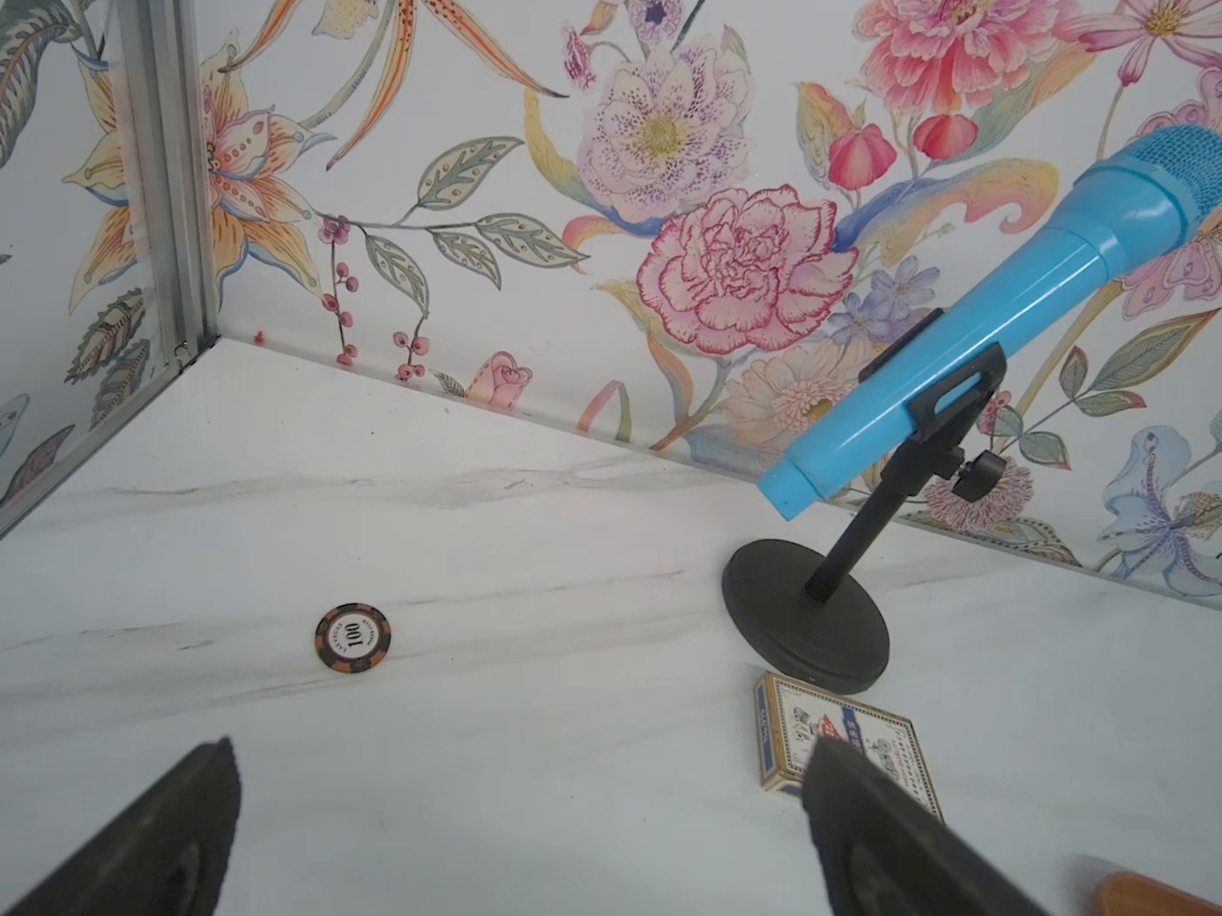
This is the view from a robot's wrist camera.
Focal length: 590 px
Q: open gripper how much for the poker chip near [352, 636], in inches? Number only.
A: 1.6
